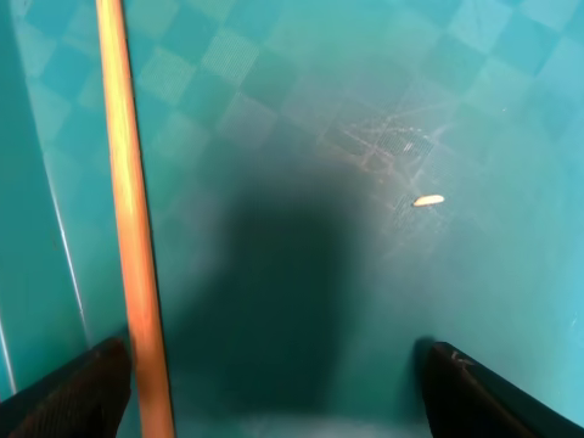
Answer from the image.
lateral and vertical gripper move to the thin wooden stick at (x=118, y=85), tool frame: Left 4.1 cm / up 5.8 cm.
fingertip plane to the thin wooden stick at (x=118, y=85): 3.9 cm.
